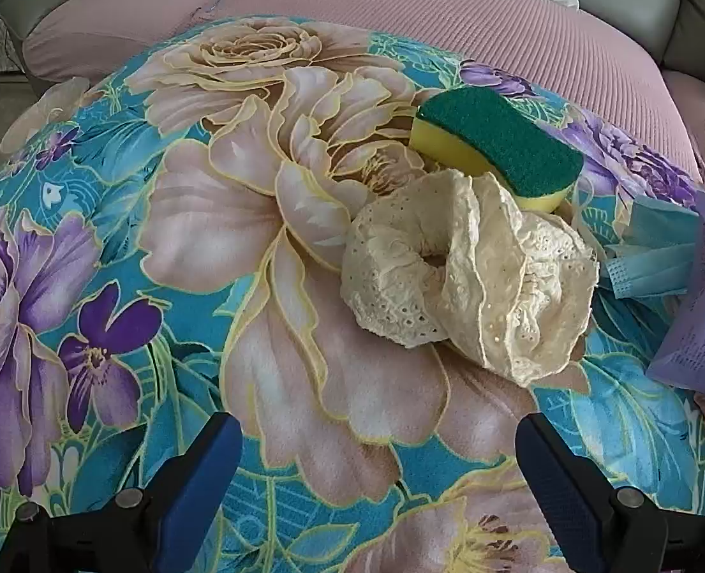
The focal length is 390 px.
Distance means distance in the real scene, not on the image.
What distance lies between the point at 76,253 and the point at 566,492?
0.832 ft

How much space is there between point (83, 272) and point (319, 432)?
15.7cm

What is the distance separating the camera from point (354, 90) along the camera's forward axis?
262mm

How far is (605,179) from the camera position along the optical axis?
0.767ft

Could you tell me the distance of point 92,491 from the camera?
4.92 inches

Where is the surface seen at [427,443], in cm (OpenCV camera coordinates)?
(3.0, 6.3, 14.7)

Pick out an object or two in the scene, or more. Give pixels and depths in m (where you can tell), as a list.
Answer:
- green-yellow sponge (499, 145): 0.198 m
- cream lace scrunchie (467, 275)
- blue mask (652, 256): 0.157 m
- pink-covered sofa (441, 7): 0.399 m

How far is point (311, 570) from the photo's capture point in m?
0.118

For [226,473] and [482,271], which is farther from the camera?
[482,271]

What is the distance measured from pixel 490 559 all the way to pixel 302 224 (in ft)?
0.582

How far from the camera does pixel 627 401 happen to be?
0.150m

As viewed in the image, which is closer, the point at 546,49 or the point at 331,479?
the point at 331,479

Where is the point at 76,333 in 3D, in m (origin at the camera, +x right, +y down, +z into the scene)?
(-0.142, 0.021, 0.163)

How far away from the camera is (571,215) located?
0.201 meters

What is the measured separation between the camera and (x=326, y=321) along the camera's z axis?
0.575ft

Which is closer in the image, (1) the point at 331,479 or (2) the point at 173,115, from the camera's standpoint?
(1) the point at 331,479

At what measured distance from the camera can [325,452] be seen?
14.5 centimetres

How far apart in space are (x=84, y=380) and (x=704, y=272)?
0.298m
